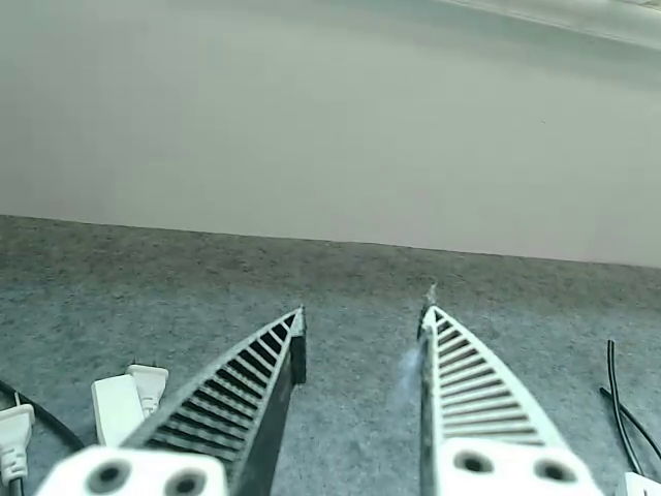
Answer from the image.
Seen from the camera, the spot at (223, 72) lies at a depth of 40.2 cm.
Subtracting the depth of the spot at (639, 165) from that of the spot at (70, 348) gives -21.0 cm.
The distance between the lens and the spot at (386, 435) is 28.2 cm.
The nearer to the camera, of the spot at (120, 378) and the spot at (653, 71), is the spot at (120, 378).
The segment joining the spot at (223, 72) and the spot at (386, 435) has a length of 31.6 cm.
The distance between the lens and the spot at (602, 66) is 44.5 cm.
